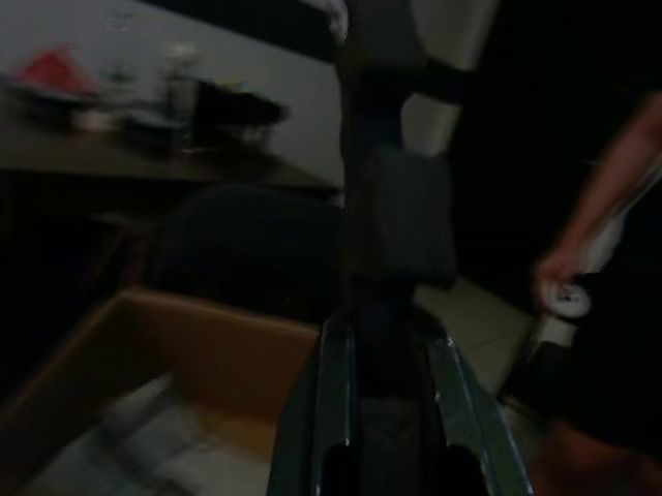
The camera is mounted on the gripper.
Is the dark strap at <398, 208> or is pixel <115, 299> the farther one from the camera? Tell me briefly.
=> For the dark strap at <398, 208> versus pixel <115, 299>, the deeper object is pixel <115, 299>.
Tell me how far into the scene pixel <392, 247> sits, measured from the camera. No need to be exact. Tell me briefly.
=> Pixel <392, 247> sits 9cm from the camera.
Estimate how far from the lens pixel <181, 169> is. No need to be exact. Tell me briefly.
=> Pixel <181, 169> has a depth from the camera of 88cm.
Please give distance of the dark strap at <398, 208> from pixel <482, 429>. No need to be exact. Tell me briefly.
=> Measured in 3D, the distance from the dark strap at <398, 208> to pixel <482, 429> is 5cm.
